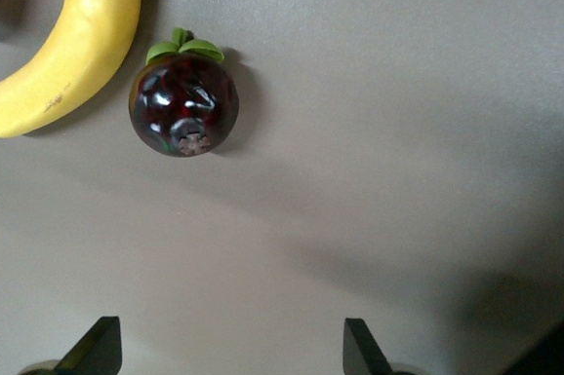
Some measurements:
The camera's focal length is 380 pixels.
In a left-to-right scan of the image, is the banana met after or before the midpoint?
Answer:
before
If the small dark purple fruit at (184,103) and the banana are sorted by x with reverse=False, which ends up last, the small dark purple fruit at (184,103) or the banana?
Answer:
the small dark purple fruit
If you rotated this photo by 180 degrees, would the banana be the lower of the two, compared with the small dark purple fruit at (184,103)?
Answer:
yes
